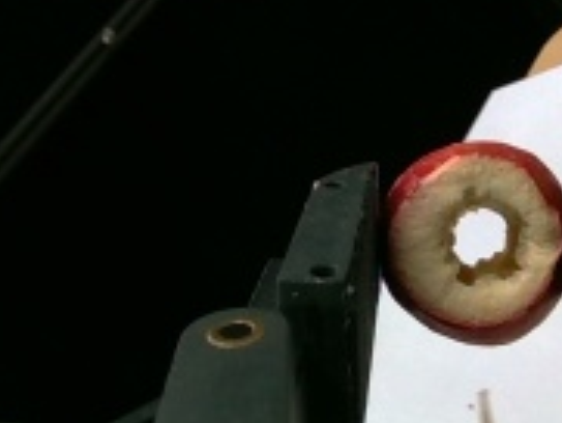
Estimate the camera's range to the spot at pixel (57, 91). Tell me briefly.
I'd estimate 122.1 cm.
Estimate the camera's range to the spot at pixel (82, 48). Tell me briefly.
I'd estimate 123.3 cm.
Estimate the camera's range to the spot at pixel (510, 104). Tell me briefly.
I'd estimate 57.1 cm.
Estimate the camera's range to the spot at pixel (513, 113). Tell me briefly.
I'd estimate 55.3 cm.
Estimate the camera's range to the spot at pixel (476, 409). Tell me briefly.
I'd estimate 35.5 cm.
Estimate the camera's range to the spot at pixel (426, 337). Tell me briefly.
I'd estimate 45.2 cm.
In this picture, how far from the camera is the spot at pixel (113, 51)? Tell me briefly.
Depth: 125.2 cm.
